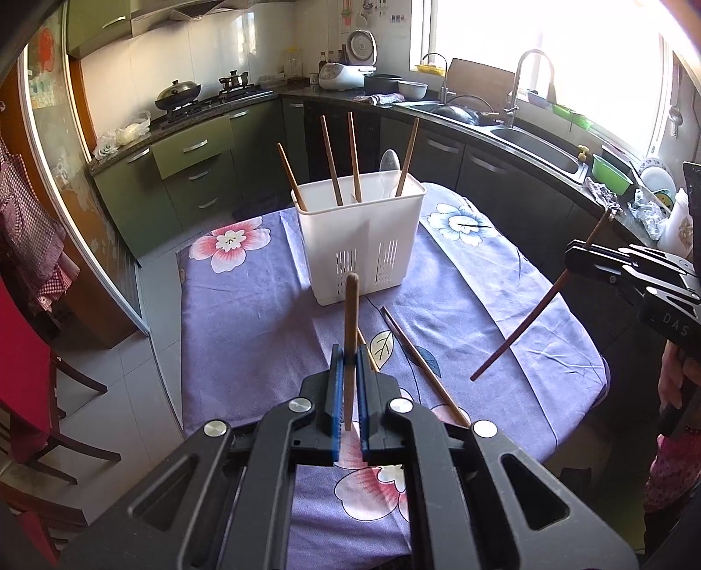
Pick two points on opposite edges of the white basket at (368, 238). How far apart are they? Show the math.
Real size ≈ 13.6 cm
Opposite edges: (304, 247), (418, 222)
Size in pixels = sqrt((418 - 304)^2 + (247 - 222)^2) = 117 px
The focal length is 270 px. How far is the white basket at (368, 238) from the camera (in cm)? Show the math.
Depth = focal length * real size / size in pixels = 270 * 13.6 / 117 = 31.4 cm
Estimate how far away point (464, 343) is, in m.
0.33
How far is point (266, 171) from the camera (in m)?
1.72
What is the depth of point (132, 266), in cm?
133.7
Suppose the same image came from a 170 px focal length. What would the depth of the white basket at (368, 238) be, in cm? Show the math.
Depth = focal length * real size / size in pixels = 170 * 13.6 / 117 = 19.8 cm
